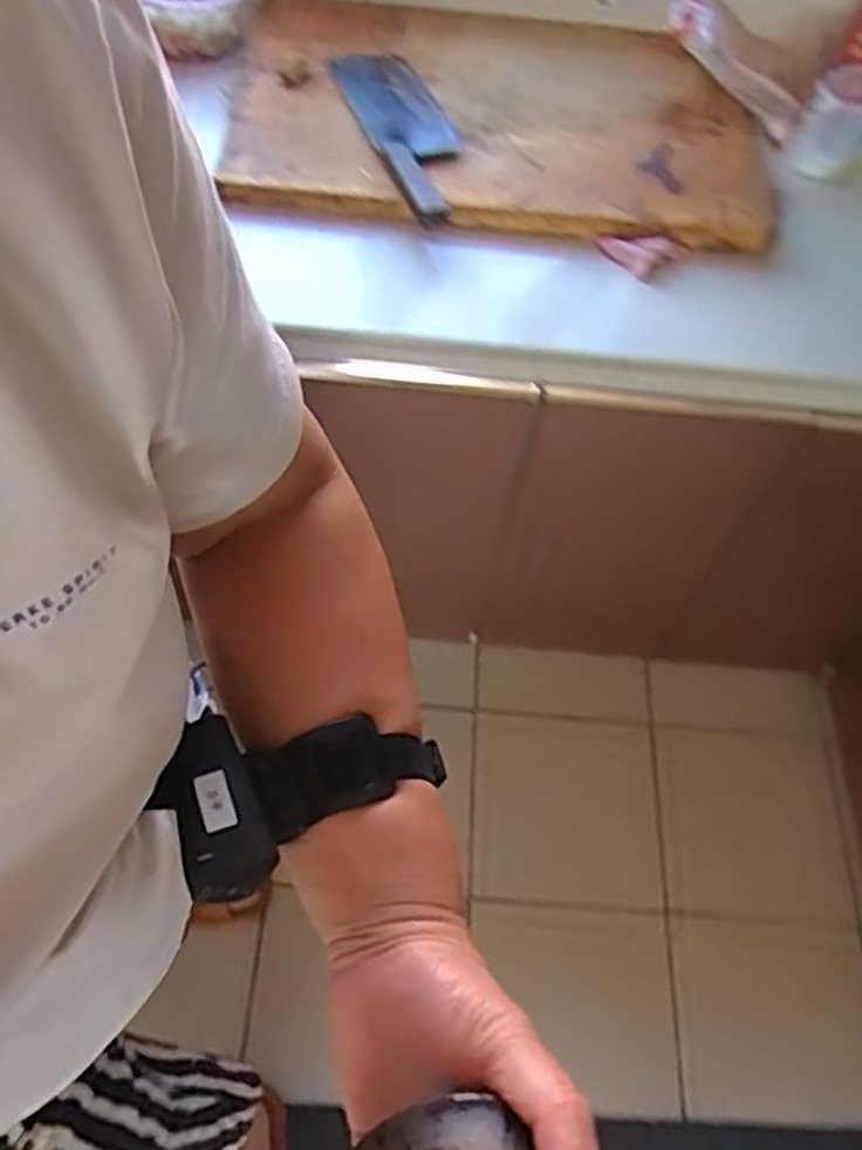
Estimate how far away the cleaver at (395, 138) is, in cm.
91.0
